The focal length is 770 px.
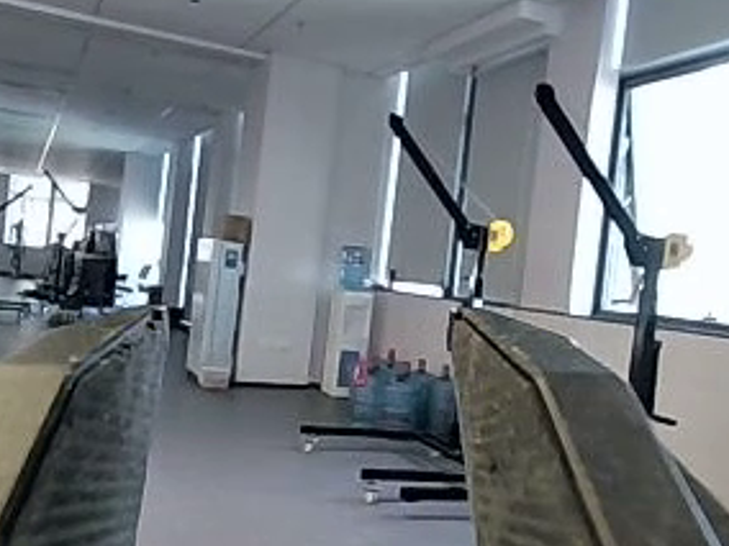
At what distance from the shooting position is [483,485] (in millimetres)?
85

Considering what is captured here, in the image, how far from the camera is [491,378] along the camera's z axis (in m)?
0.083

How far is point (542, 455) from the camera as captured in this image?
70 mm

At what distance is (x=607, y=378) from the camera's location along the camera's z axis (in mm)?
75

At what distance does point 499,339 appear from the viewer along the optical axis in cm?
8.3

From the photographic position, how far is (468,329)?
0.090 m

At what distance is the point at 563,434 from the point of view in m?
0.068

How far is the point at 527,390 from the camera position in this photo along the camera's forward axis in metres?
0.074
